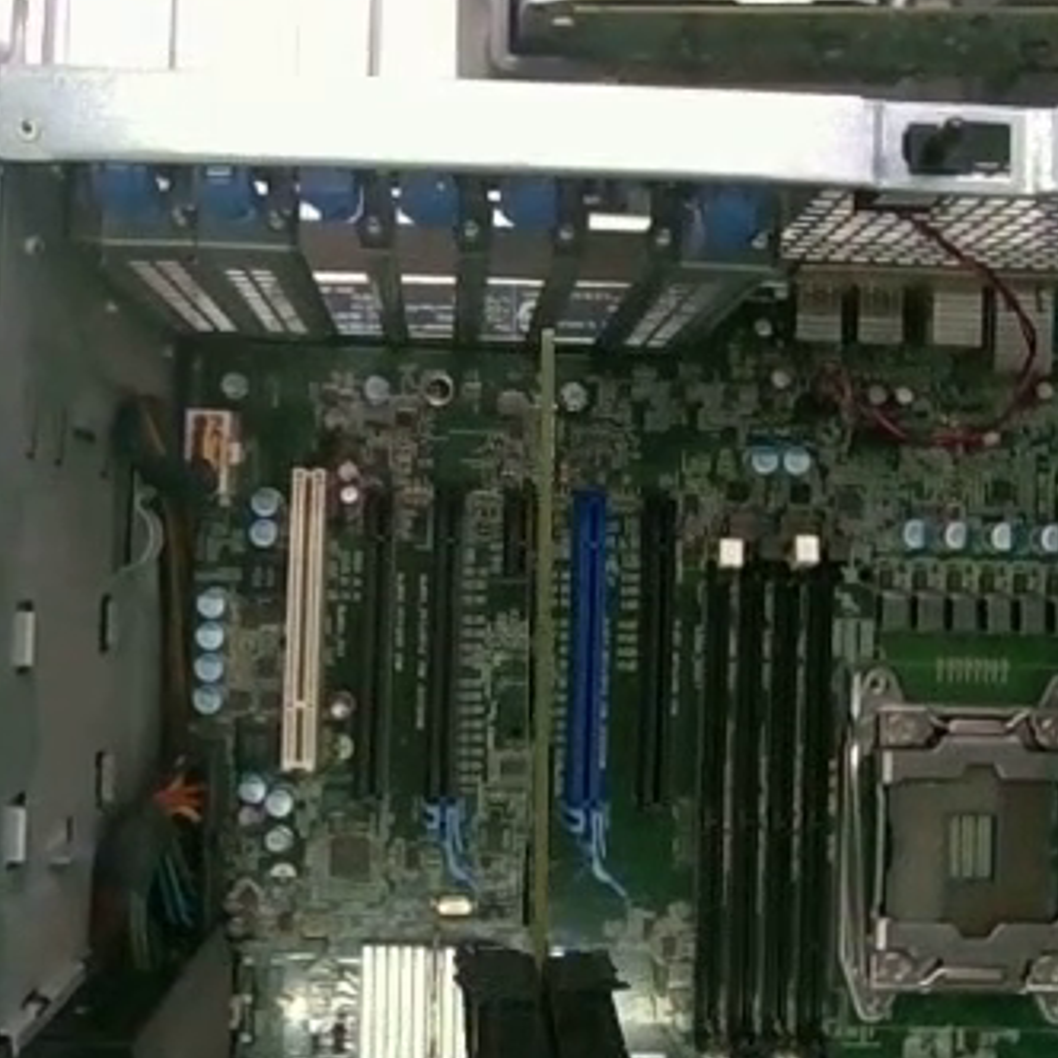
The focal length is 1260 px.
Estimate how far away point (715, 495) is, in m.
0.372
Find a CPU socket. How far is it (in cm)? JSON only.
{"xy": [970, 814], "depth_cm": 36.7}
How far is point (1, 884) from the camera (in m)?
0.240
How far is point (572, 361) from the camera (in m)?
0.373
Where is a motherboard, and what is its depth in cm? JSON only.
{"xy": [849, 734], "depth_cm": 36.6}
